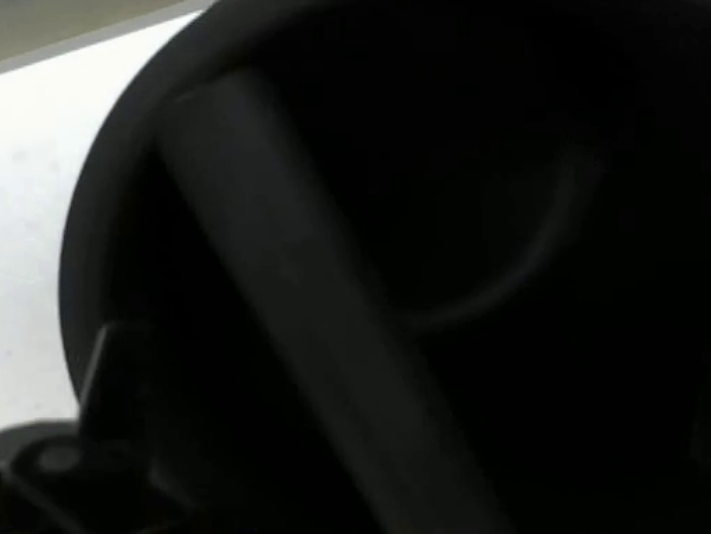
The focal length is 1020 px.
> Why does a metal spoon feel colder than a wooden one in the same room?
Metal conducts heat away from your hand faster than wood does.
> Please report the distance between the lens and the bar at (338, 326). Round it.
20 centimeters.
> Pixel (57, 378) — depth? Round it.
37 centimeters.
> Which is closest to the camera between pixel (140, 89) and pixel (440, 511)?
Pixel (140, 89).
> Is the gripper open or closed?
It's not clear from this view.
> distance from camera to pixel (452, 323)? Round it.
36 centimeters.
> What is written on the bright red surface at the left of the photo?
That surface is white, with no visible writing.
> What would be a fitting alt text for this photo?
A dim close-up of a dark, round-edged object with a wide bar running diagonally across it.
